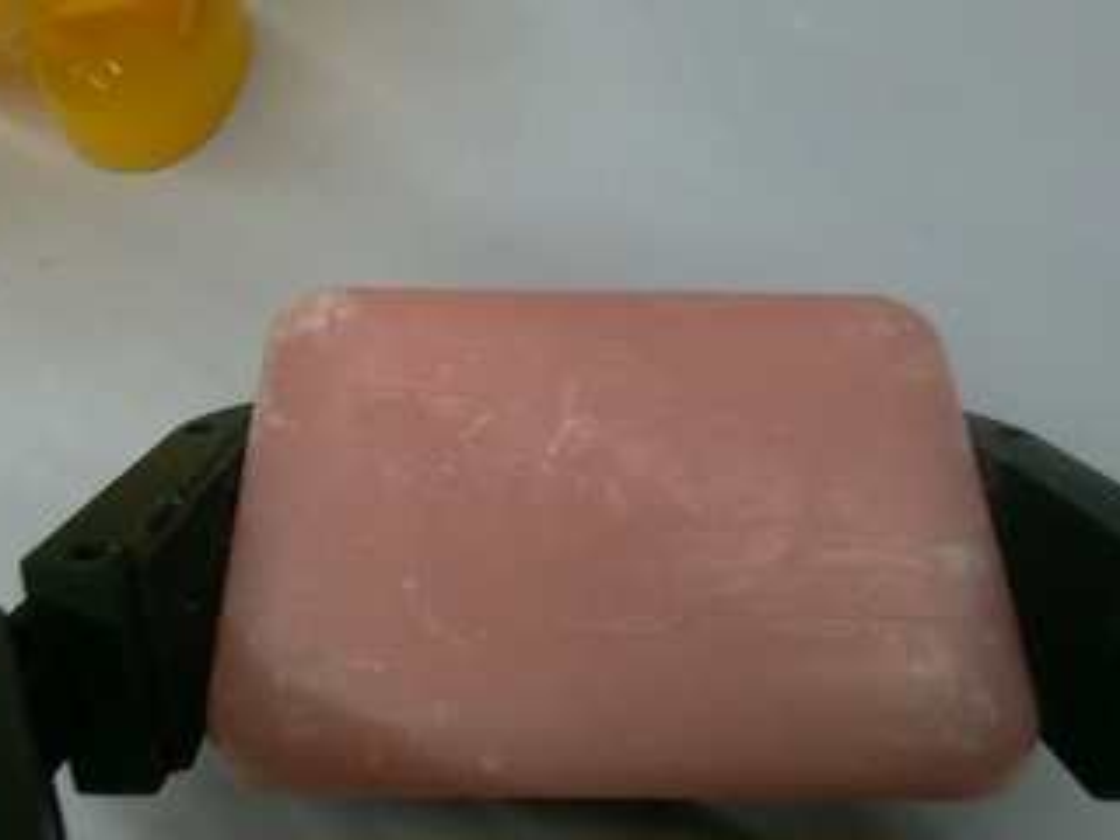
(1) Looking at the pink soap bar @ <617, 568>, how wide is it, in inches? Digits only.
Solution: 2
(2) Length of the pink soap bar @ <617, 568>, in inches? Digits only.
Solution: 3
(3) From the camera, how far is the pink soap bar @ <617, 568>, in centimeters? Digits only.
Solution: 7
